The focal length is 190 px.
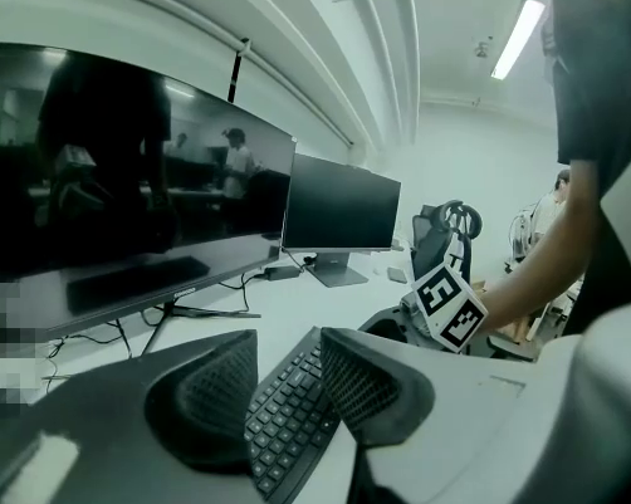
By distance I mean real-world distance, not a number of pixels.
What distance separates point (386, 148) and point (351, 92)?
1.705m

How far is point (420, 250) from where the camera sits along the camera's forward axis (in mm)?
1129

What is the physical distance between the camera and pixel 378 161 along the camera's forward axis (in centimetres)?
281.5

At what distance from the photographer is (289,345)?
0.389 m

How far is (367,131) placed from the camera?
1991mm

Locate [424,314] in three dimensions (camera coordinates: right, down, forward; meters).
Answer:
(0.138, 0.080, 0.224)

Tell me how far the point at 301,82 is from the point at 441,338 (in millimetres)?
1390

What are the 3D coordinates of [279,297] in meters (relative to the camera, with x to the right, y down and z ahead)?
(-0.108, 0.140, 0.570)

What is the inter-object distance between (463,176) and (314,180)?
310.3 cm

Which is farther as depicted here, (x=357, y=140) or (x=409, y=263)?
(x=357, y=140)

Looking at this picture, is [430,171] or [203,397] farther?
[430,171]

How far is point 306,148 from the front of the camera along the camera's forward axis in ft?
4.287

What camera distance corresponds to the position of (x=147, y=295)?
0.240 m

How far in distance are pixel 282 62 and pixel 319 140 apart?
751mm

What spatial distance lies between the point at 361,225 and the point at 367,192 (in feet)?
0.435

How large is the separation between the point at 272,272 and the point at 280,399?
45.8 centimetres

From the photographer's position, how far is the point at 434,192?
266.9 centimetres

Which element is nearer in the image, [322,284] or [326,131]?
[322,284]

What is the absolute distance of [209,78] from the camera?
521mm

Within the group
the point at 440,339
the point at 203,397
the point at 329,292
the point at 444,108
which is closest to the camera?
the point at 203,397

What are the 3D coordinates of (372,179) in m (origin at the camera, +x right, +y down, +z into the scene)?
(0.233, -0.288, 0.719)

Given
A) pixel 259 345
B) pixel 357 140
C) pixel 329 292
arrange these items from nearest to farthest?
1. pixel 259 345
2. pixel 329 292
3. pixel 357 140

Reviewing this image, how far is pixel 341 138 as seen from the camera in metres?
1.822
